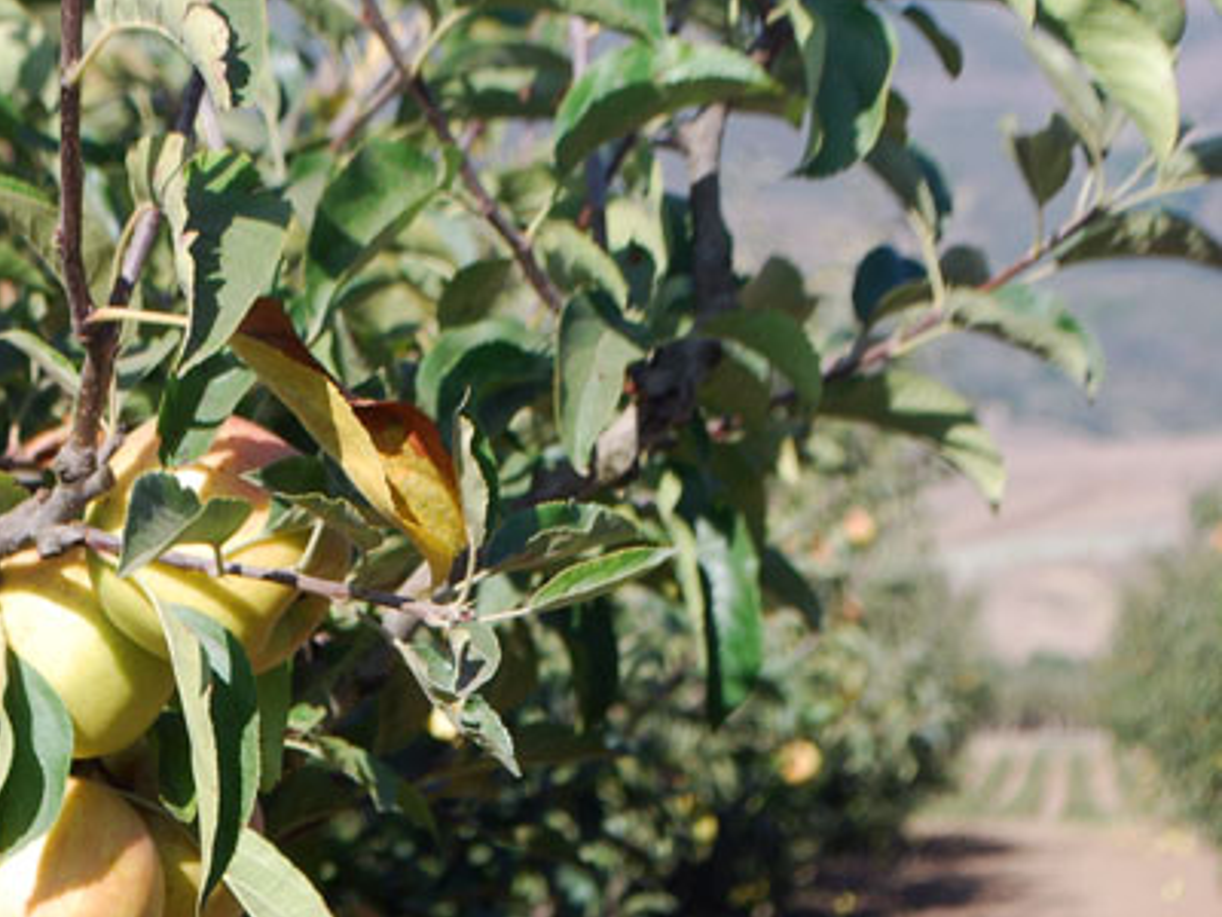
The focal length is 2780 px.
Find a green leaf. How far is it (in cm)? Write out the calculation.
Pixel: (215, 729)
Endpoints: (200, 612), (221, 875)
Apparent span = √((221 − 200)² + (875 − 612)²) = 264 px
Real span ≈ 7.8 cm
Distance from the camera = focal length × real span ÷ apparent span = 2780 × 7.8 ÷ 264 = 82.1 cm
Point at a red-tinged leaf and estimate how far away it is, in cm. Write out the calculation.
Pixel: (362, 438)
Endpoints: (245, 319), (465, 542)
Apparent span = √((465 − 245)² + (542 − 319)²) = 313 px
Real span ≈ 9.4 cm
Distance from the camera = focal length × real span ÷ apparent span = 2780 × 9.4 ÷ 313 = 83.5 cm
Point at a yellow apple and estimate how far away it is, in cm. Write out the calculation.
Pixel: (245, 545)
Endpoints: (117, 453), (310, 634)
Apparent span = √((310 − 117)² + (634 − 453)²) = 265 px
Real span ≈ 8.1 cm
Distance from the camera = focal length × real span ÷ apparent span = 2780 × 8.1 ÷ 265 = 85.0 cm
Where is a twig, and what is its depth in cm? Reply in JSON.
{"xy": [438, 117], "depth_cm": 102.2}
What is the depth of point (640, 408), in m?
1.059
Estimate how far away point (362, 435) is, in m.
0.827
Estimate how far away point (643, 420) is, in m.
1.061
